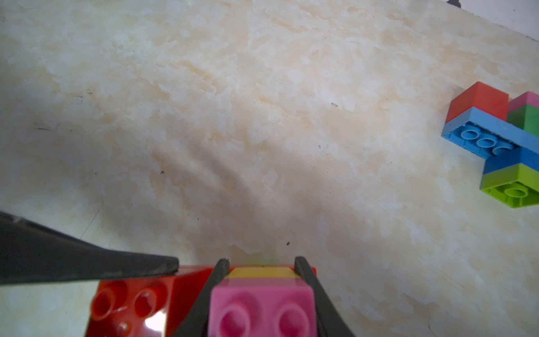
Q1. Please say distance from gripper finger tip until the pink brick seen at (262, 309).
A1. about 42 millimetres

